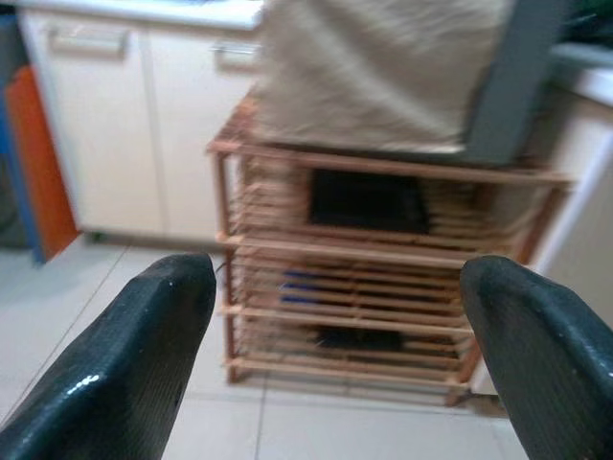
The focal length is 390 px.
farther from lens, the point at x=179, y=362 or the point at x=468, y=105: the point at x=468, y=105
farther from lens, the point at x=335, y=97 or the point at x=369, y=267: the point at x=369, y=267
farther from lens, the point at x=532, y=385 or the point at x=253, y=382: the point at x=253, y=382
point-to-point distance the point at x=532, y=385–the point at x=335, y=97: 0.51 meters
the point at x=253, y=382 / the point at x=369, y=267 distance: 0.39 meters
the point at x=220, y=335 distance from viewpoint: 1.04 meters
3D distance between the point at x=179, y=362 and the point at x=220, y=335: 1.01 meters
